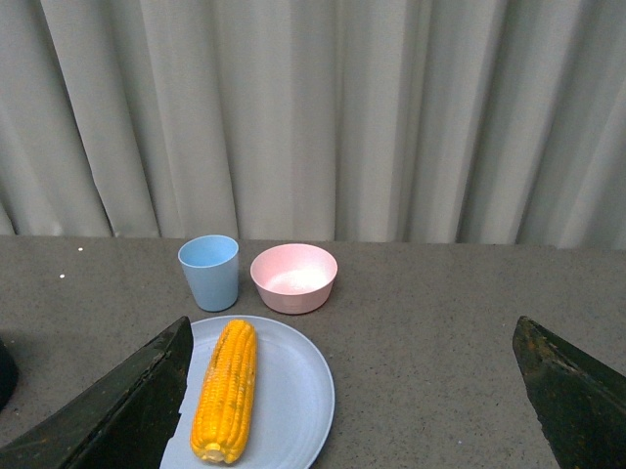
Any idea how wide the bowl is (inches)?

Approximately 4.4 inches.

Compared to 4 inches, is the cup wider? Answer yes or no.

No.

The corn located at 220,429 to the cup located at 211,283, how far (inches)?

Approximately 8.1 inches.

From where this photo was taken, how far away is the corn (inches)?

Approximately 12.7 inches.

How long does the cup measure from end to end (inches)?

Approximately 4.0 inches.

